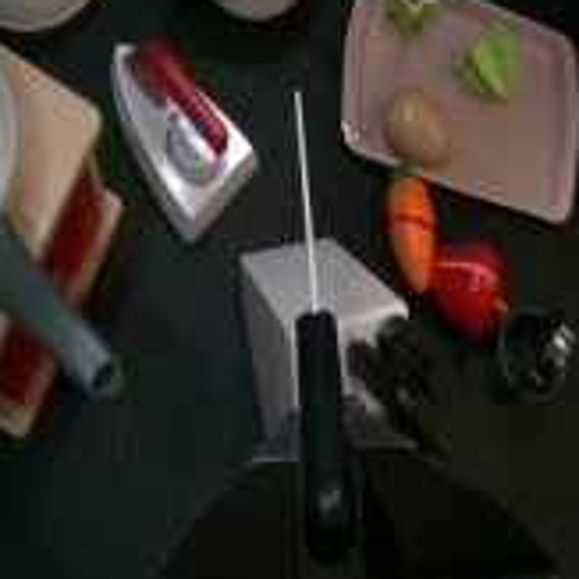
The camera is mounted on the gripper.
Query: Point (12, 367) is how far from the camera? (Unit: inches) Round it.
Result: 14 inches
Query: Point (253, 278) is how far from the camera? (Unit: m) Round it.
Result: 0.37 meters
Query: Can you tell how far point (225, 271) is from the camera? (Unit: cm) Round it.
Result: 43 centimeters
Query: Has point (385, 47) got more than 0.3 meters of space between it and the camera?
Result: yes
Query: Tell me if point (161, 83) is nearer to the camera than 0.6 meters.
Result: yes
